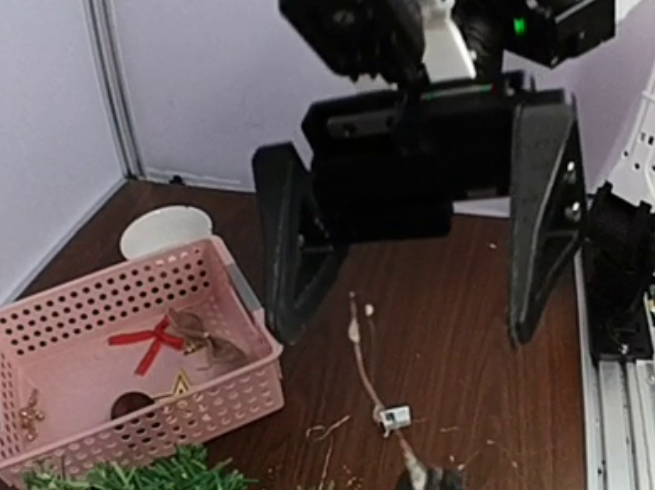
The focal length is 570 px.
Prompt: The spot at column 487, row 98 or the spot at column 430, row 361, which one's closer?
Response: The spot at column 487, row 98

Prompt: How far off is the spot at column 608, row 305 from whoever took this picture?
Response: 0.576 m

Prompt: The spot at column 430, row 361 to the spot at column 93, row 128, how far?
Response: 0.648 m

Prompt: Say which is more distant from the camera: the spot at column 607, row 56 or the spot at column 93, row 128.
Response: The spot at column 93, row 128

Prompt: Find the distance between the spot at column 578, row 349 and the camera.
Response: 0.551 m

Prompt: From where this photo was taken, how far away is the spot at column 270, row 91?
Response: 0.820 m

